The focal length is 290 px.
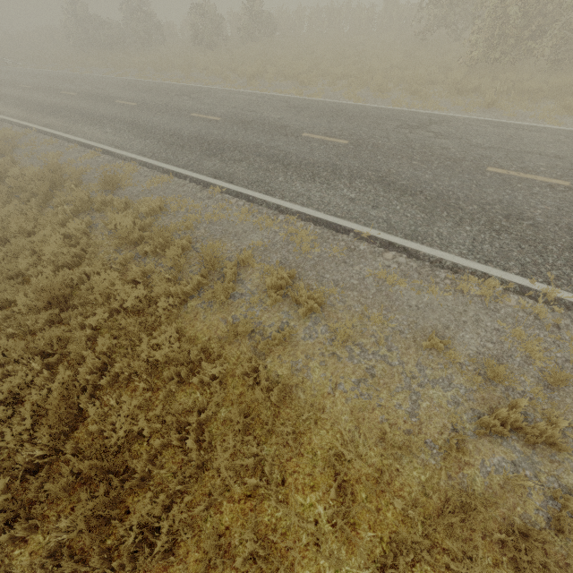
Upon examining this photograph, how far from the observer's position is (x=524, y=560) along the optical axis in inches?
120

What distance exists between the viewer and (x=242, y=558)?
338 centimetres

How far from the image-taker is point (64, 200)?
30.2 ft

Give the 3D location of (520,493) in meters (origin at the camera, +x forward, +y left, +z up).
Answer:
(3.54, -2.89, -2.56)

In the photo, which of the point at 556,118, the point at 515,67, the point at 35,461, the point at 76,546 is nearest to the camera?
the point at 76,546

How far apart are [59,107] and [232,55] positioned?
11183 millimetres

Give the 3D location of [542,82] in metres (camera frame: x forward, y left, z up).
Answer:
(11.59, -10.34, 8.24)

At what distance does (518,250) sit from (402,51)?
15.6 metres

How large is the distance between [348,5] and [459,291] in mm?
28998

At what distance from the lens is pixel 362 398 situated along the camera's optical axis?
14.6ft

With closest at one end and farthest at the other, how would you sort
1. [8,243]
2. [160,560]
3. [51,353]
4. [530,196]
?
1. [160,560]
2. [51,353]
3. [530,196]
4. [8,243]

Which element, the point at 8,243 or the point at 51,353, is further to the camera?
the point at 8,243

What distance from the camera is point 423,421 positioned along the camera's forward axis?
163 inches

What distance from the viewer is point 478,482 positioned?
3.67m

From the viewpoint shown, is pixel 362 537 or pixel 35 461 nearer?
pixel 362 537

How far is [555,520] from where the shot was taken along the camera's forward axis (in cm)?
329

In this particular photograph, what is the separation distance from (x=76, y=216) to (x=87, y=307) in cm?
419

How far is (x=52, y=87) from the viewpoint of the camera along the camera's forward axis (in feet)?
61.4

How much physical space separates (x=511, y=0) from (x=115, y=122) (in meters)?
16.8

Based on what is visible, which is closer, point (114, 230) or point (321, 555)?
point (321, 555)

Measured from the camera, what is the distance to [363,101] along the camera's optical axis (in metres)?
12.3

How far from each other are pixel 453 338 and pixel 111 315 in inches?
266

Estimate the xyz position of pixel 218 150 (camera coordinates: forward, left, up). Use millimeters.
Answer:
(10086, 2411, 4775)
